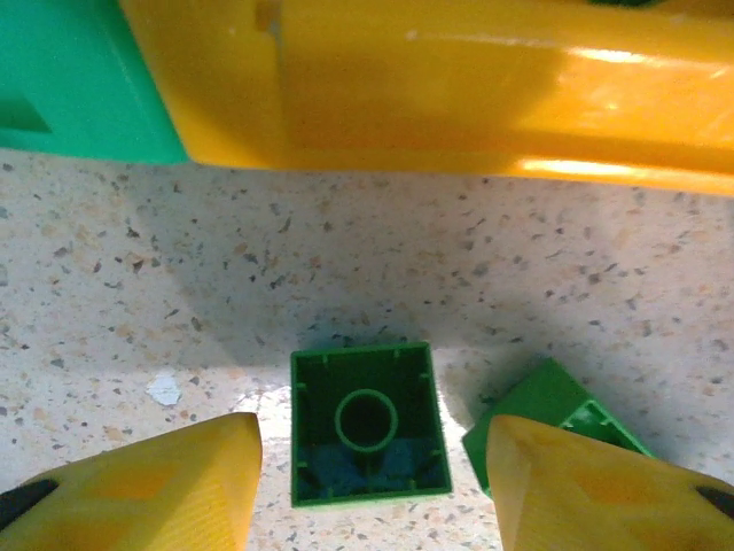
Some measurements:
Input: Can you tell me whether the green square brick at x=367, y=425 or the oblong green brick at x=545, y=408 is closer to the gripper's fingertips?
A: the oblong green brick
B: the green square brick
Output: B
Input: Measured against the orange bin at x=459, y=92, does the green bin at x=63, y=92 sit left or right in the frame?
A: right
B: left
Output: B
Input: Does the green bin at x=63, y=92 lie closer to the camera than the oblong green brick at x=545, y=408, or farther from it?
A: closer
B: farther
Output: A
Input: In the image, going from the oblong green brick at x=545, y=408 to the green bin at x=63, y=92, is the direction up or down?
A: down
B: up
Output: B
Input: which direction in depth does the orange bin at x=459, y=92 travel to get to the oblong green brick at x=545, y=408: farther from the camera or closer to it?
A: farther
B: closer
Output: A
